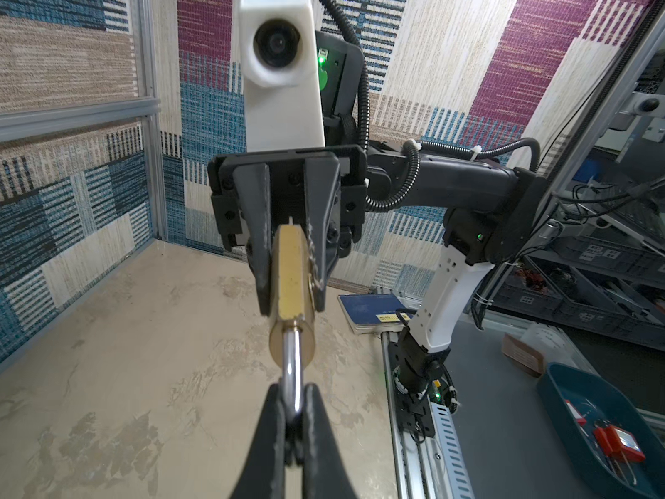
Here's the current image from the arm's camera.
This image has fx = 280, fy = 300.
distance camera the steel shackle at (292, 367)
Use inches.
3.8
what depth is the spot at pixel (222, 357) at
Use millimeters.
572
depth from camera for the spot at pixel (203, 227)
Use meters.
0.860
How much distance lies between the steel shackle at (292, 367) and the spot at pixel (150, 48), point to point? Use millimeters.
828
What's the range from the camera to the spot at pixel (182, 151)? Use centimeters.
74.1
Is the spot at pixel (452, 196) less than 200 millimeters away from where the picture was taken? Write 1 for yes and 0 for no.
0
